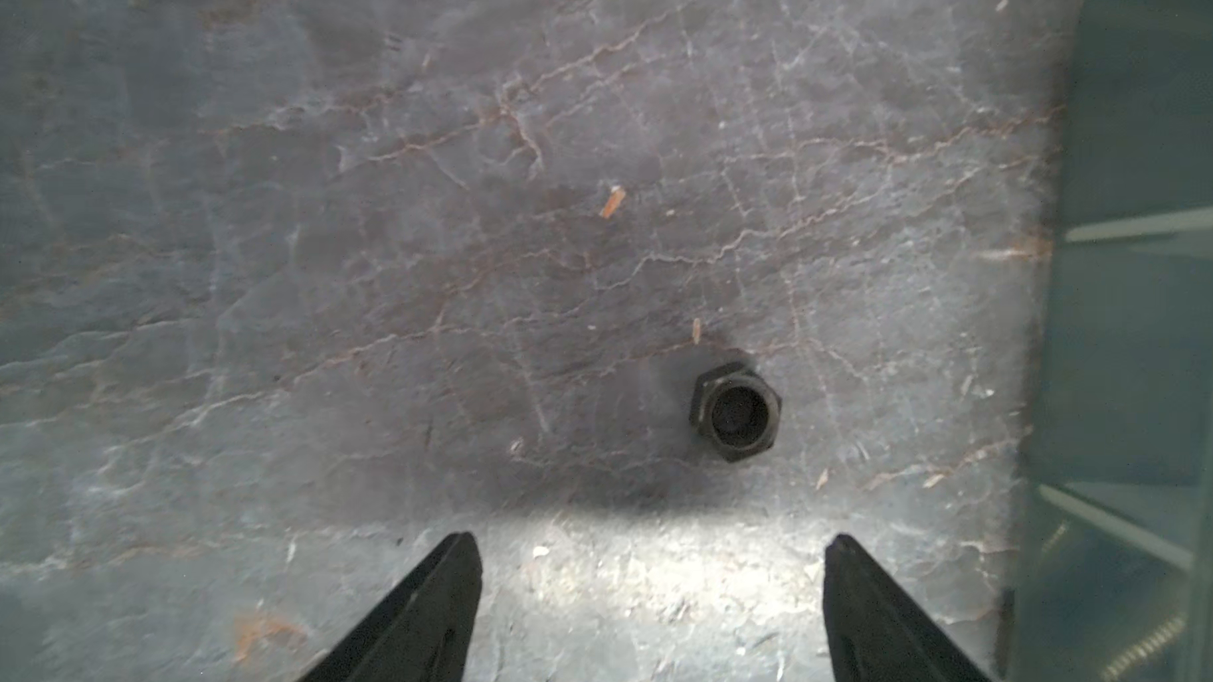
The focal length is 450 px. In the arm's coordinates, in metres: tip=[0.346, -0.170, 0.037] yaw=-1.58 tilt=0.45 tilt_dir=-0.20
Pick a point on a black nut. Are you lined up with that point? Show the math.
Black nut: pixel (733, 400)
Where the gripper would land: (632, 505)
Offset right in the image ≈ 0.025 m
Offset up in the image ≈ 0.029 m
Image right, in the arm's axes = (cos(yaw), sin(yaw)) = (cos(-1.58), sin(-1.58)) = (-0.009, -1.000)
Image up, in the arm's axes = (-sin(yaw), cos(yaw)) = (1.000, -0.009)
Move = offset right × image right + offset up × image up = 0.025 × (-0.009, -1.000) + 0.029 × (1.000, -0.009) = (0.029, -0.025) m
New position = tip + move = (0.346, -0.170) + (0.029, -0.025) = (0.375, -0.195) m
Length of the move = √(0.029² + (-0.025)²) = 0.038 m
Lined up (within 0.02 m)? 0.038 ≥ 0.02, so no
